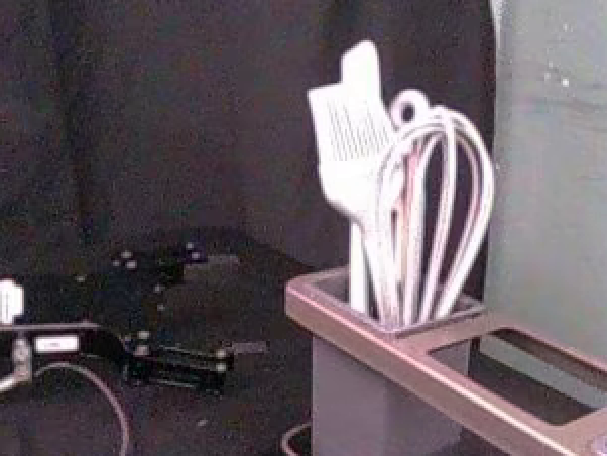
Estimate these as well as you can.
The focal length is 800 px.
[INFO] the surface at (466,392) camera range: 0.259 meters
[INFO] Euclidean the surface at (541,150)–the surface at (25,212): 0.584 meters
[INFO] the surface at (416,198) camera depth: 0.324 meters
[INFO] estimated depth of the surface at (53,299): 0.434 meters
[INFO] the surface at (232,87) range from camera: 0.912 meters
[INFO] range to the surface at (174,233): 0.944 meters
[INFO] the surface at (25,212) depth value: 0.844 meters
